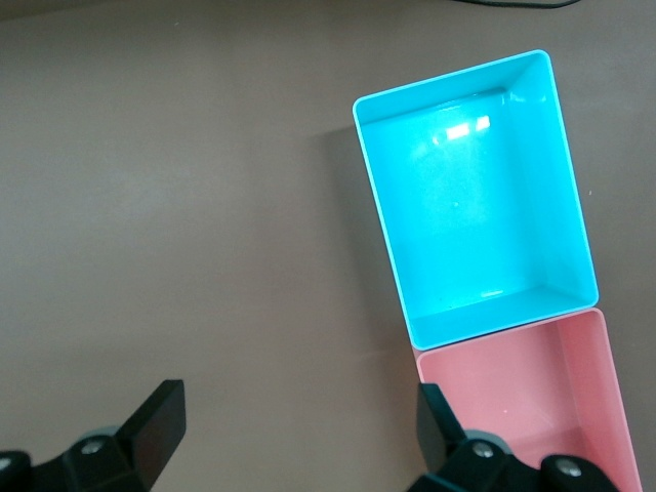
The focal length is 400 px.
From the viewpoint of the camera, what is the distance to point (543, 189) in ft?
1.75

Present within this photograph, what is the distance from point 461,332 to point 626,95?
0.42 meters

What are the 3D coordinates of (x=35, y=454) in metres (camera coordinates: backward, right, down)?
(-0.620, -0.465, 0.326)

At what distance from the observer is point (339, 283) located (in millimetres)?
593

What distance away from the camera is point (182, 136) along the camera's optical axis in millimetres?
576

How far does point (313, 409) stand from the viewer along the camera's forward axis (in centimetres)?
61.2

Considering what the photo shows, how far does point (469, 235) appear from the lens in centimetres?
58.4

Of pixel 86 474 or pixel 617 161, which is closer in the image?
pixel 86 474

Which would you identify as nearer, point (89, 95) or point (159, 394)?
point (159, 394)

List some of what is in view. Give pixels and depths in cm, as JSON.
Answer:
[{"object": "pink bin", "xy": [532, 409], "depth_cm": 60.4}, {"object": "blue bin", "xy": [478, 195], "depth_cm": 57.8}]

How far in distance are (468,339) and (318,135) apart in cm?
34.6

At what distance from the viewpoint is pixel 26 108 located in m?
0.57

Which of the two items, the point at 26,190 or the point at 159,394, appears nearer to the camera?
the point at 159,394

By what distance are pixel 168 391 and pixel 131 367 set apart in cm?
55.2

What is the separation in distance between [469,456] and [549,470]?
0.060 feet

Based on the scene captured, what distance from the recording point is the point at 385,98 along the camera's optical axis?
19.20 inches

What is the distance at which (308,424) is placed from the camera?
0.61 meters

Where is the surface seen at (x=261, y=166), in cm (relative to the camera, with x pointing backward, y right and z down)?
(-57.9, -10.0, -11.8)
